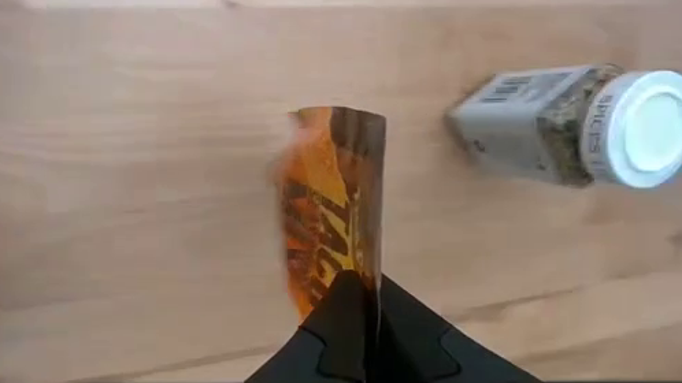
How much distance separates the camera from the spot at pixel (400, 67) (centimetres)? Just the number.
25.3
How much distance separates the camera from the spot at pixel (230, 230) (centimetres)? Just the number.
23.8
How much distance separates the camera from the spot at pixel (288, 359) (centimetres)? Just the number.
6.1
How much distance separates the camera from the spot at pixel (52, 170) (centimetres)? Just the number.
20.4
